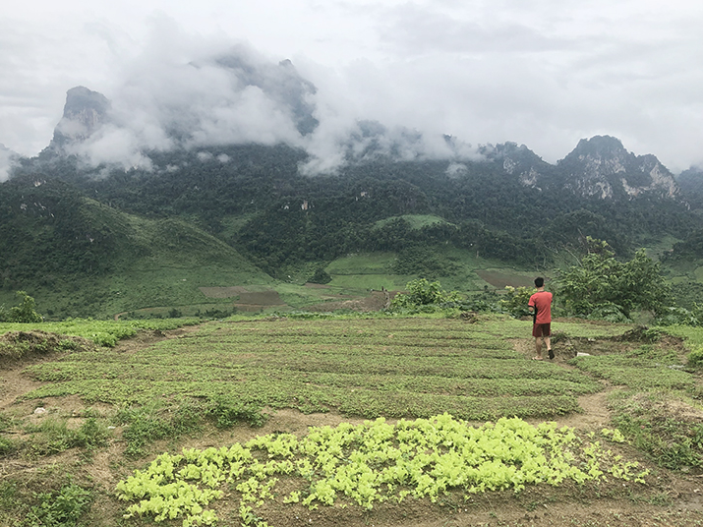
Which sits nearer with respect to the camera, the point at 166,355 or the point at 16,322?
the point at 166,355

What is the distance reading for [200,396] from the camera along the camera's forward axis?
8.31 meters

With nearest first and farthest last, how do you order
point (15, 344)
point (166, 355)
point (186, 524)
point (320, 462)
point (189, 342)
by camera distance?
point (186, 524) < point (320, 462) < point (15, 344) < point (166, 355) < point (189, 342)

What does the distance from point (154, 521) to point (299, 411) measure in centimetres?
335

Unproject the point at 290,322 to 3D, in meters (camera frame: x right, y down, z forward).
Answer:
(-3.00, 2.90, 20.17)

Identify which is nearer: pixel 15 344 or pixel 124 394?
pixel 124 394

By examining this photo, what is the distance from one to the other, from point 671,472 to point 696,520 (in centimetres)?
102

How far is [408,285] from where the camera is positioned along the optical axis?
26.7m

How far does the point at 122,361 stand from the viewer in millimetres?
11821

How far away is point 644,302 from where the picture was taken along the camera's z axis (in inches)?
865

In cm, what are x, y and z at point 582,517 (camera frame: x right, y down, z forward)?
(282, 311, 503)

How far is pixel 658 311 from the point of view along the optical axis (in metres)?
21.8

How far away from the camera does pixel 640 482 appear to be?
5.64m

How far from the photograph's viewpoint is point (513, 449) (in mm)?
6244

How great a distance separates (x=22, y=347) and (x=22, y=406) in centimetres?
407

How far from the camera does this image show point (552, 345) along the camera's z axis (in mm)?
13351

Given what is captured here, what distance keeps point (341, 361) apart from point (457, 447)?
558 centimetres

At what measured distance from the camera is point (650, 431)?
6782mm

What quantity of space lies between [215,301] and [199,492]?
72137 mm

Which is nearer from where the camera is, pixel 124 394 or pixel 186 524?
pixel 186 524

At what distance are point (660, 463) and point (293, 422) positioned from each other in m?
5.77

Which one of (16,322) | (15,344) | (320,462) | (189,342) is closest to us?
(320,462)

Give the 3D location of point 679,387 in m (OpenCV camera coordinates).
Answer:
(7.11, 2.71, 8.94)
